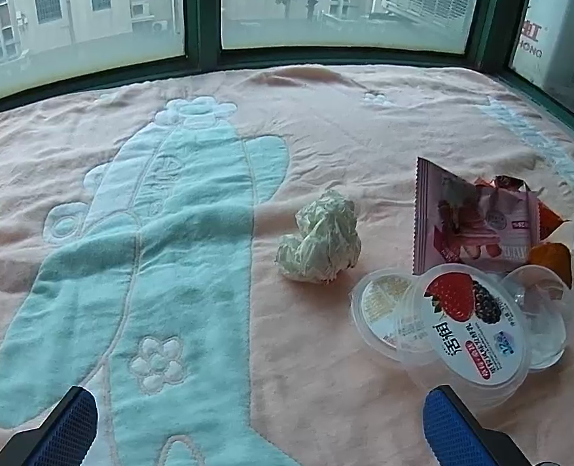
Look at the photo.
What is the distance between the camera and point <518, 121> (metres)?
roughly 0.581 metres
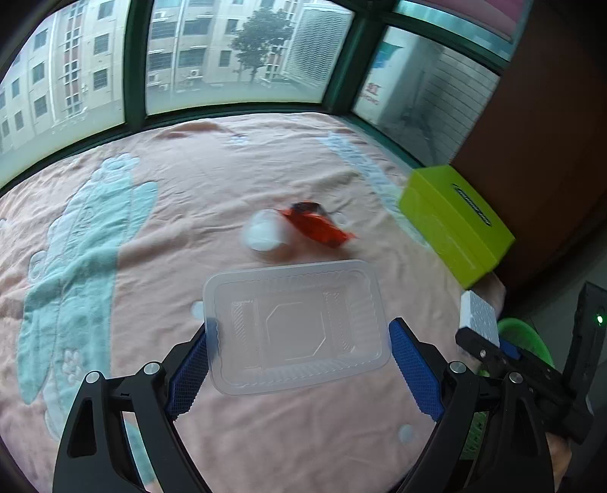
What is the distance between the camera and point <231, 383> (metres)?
roughly 0.093 metres
